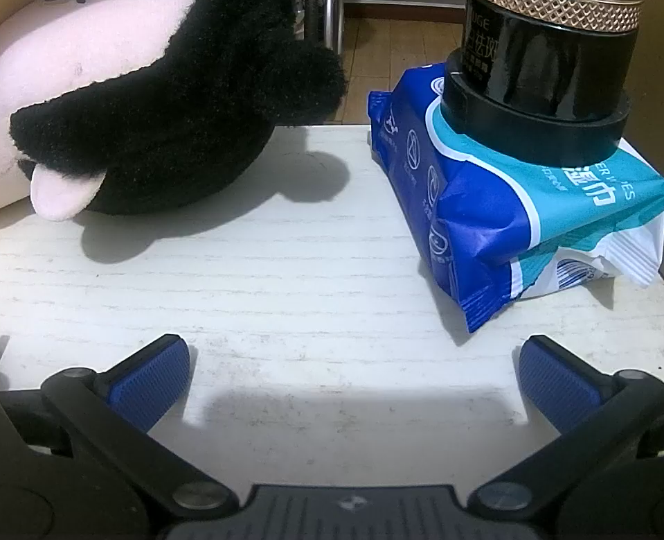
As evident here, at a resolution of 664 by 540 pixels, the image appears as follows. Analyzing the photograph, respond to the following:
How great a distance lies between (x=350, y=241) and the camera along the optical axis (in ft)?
0.666

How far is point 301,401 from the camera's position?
0.152 m

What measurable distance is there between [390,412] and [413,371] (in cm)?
1.7

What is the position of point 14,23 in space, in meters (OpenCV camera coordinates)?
(-0.124, -0.092, 0.155)

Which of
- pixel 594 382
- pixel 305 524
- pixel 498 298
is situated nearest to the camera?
pixel 305 524

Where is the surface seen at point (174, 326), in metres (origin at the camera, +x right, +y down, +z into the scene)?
(-0.055, 0.020, 0.175)

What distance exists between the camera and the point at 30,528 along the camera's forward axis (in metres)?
0.048

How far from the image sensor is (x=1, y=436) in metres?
0.063

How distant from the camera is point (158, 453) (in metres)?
0.070

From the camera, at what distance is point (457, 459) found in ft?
0.442

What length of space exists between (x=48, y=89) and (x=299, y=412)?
0.432ft

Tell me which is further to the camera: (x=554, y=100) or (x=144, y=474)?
(x=554, y=100)

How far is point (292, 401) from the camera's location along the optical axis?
15.2 centimetres

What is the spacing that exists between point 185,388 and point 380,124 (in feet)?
0.456

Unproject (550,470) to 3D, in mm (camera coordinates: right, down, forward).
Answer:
(30, 29, 64)

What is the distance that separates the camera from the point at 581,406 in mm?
95

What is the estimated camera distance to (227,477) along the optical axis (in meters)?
0.134

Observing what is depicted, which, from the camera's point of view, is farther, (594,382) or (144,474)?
(594,382)

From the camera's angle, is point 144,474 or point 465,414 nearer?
point 144,474

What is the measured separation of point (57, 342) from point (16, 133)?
0.251 feet

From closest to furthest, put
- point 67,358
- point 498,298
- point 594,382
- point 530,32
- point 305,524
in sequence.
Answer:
point 305,524 → point 594,382 → point 530,32 → point 498,298 → point 67,358

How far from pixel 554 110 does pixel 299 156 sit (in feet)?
0.466

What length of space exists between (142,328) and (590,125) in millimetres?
161
